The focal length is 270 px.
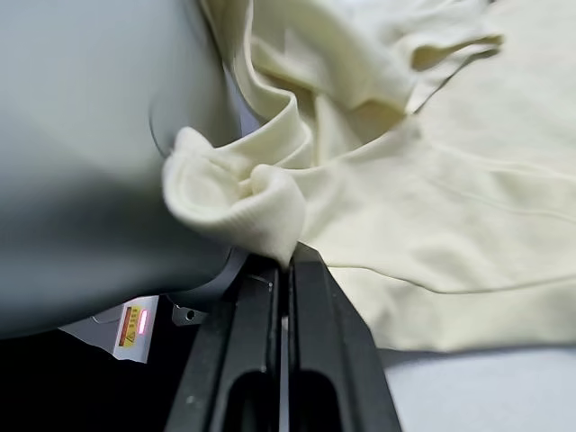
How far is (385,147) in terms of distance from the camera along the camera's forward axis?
5.97 inches

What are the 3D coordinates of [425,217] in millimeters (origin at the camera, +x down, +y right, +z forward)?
(-7, 69, 137)

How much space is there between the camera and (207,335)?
5.9 centimetres

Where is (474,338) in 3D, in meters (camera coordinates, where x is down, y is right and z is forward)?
(0.044, 0.077, 0.112)

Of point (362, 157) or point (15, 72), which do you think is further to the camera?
point (362, 157)

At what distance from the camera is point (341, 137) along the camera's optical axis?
0.490 ft

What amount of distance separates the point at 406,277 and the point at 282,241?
73 mm

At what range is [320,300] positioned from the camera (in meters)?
0.064

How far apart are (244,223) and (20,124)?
0.058 m

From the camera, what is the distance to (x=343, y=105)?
146 mm

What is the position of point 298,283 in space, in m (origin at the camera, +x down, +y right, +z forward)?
(0.013, 0.003, 0.067)

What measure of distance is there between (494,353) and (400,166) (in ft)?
0.314

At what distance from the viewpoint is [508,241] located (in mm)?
128

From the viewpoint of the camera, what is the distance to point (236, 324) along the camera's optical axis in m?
0.061

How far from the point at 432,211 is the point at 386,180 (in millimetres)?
28

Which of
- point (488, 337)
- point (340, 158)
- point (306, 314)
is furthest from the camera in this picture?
point (340, 158)

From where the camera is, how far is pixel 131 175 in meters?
0.081

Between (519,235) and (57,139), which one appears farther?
(519,235)

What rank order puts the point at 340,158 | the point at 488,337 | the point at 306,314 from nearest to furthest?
the point at 306,314 → the point at 488,337 → the point at 340,158

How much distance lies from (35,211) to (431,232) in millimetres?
148

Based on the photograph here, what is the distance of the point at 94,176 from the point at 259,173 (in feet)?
0.151

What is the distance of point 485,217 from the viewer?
0.440 ft

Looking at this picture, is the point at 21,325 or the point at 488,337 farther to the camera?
the point at 488,337
